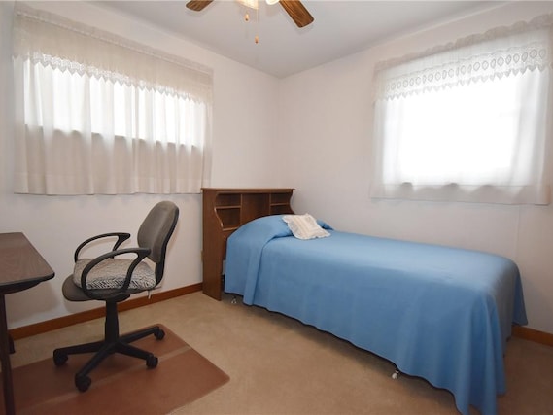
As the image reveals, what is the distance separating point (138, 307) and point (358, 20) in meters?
3.32

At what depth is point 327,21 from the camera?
2.57m

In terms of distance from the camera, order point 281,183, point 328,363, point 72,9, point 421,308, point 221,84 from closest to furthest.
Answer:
point 421,308 → point 328,363 → point 72,9 → point 221,84 → point 281,183

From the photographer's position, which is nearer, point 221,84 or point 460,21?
point 460,21

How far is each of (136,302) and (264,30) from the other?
2.87m

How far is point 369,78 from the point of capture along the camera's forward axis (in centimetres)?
304

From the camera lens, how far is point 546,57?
2043 mm

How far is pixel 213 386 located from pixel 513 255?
2.41 metres

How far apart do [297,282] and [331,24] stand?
2.31m

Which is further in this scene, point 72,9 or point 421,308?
point 72,9

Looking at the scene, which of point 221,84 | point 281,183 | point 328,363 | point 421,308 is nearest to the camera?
point 421,308

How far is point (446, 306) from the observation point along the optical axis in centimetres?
153

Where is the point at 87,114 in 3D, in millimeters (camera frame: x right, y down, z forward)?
(-1509, -746, 2305)

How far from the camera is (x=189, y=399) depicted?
1571 millimetres

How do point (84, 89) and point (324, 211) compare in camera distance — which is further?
point (324, 211)

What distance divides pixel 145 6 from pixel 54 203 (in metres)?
1.77

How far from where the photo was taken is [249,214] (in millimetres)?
3422

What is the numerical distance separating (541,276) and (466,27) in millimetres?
2103

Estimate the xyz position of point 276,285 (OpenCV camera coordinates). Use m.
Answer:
(0.00, 0.66, 2.42)

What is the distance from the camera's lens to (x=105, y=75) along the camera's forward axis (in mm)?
2385

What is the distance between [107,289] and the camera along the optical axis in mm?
1649

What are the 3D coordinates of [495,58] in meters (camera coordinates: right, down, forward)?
(1.71, -1.16, 2.23)

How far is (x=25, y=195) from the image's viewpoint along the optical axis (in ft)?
6.99
